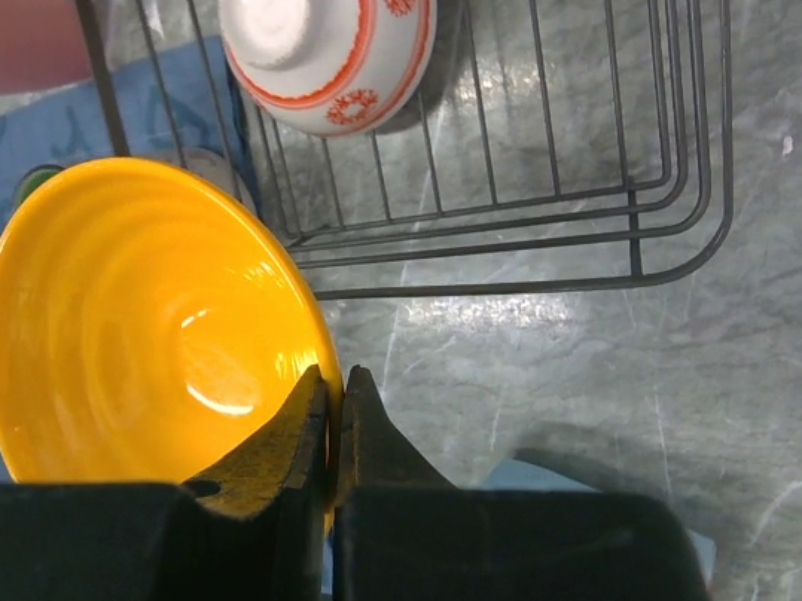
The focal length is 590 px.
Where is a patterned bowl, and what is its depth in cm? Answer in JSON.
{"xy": [326, 34], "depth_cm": 25.0}
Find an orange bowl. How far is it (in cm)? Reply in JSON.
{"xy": [151, 325], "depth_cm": 19.5}
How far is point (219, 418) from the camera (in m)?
0.194
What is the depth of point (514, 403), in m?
0.342
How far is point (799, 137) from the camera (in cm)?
24.0
